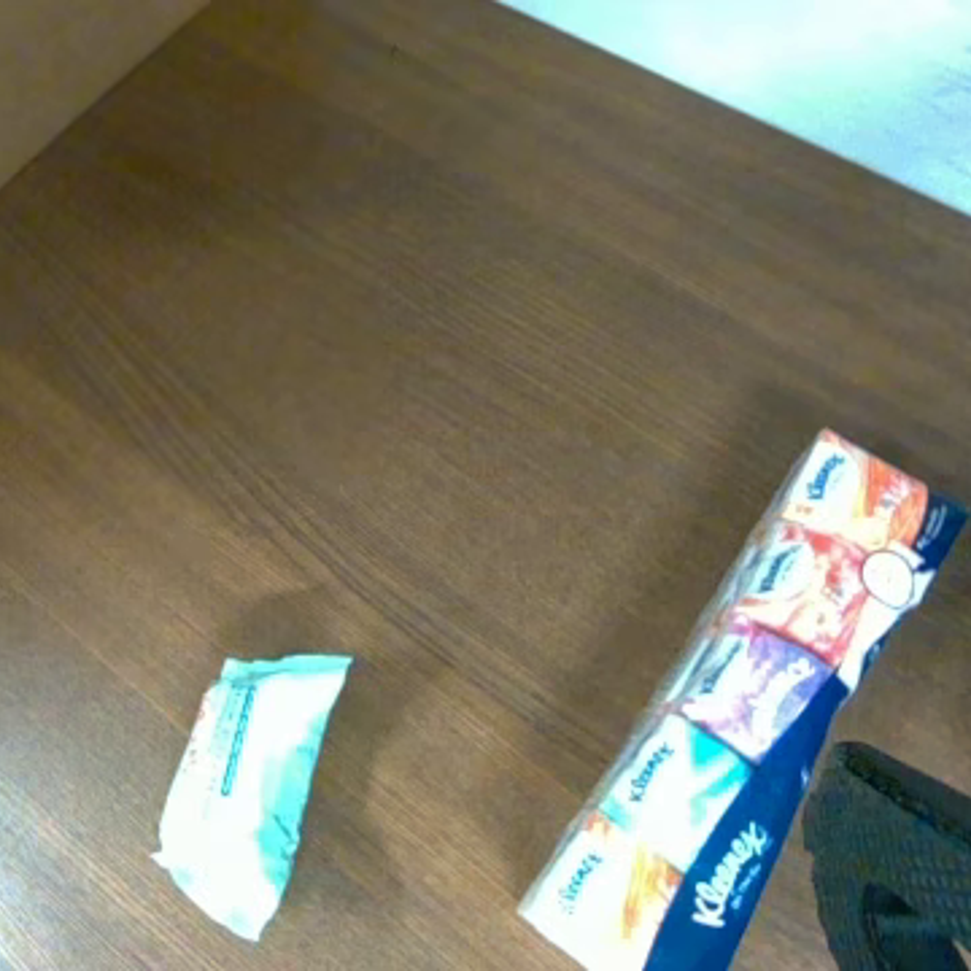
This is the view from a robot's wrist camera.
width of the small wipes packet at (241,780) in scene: 5.9 cm
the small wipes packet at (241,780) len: 11.2 cm
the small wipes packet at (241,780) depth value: 38.7 cm
